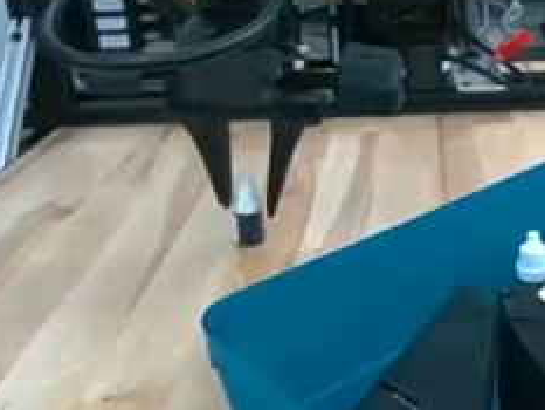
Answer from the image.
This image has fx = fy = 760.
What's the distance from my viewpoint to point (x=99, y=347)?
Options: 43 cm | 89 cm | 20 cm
43 cm
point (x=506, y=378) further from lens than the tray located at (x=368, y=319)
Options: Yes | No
No
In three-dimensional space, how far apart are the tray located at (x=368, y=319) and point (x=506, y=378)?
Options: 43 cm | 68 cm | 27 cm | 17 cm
27 cm
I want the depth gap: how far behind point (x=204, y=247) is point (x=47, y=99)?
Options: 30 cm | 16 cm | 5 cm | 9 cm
30 cm
